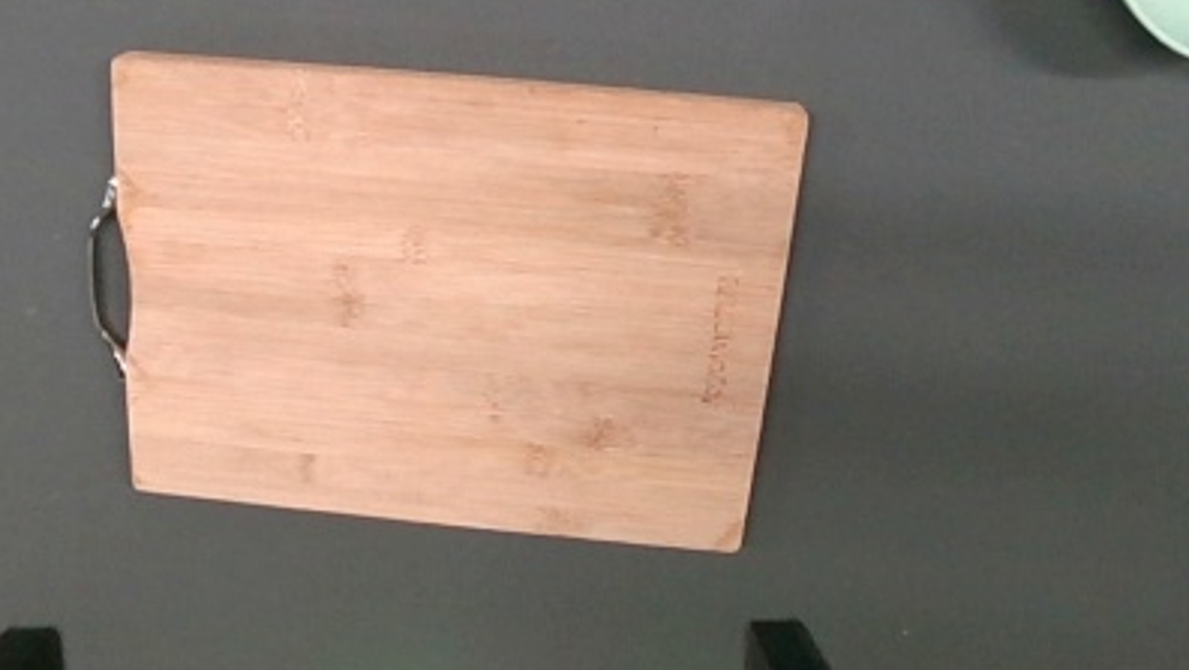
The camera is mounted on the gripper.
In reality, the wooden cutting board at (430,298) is 32.5 centimetres wide.
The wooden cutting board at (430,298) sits 57.9 centimetres from the camera.
